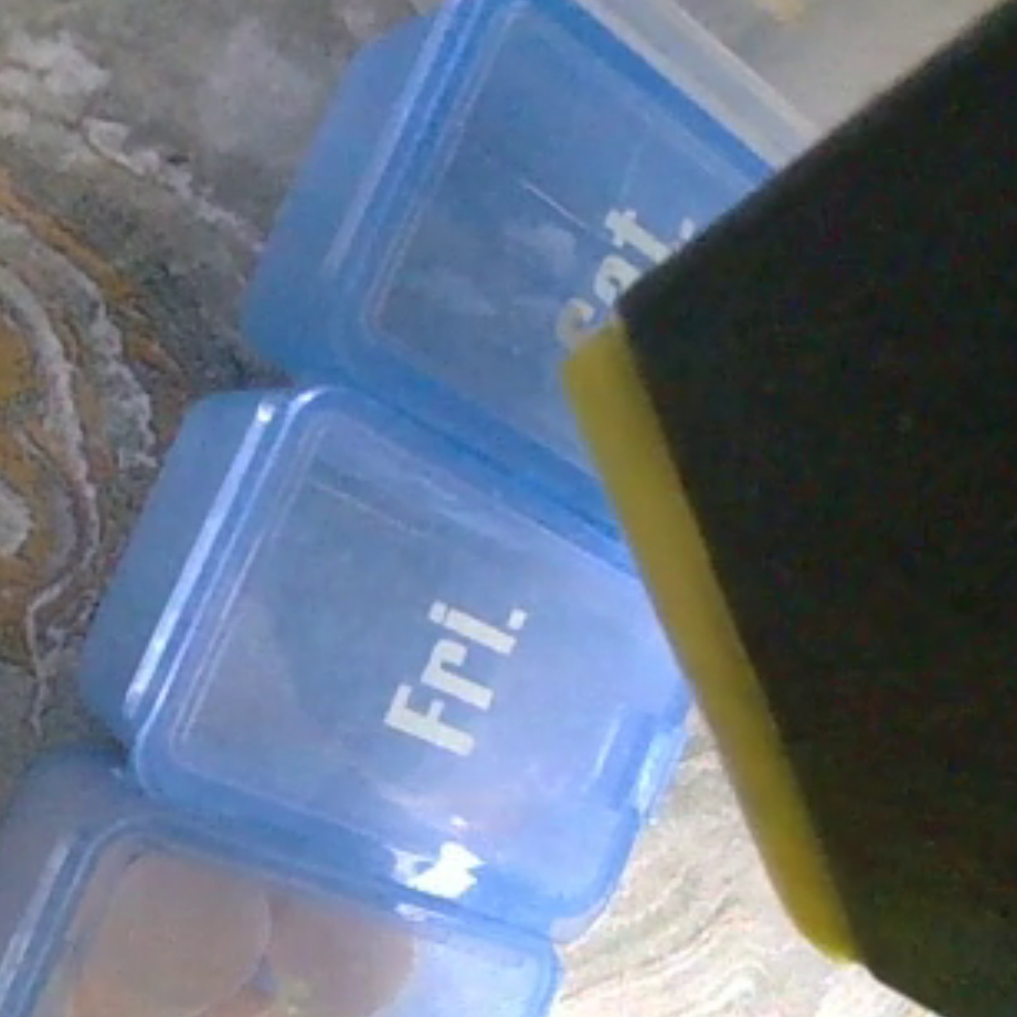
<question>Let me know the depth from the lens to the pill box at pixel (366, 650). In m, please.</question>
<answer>0.084</answer>
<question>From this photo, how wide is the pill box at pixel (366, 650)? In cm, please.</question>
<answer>2.8</answer>
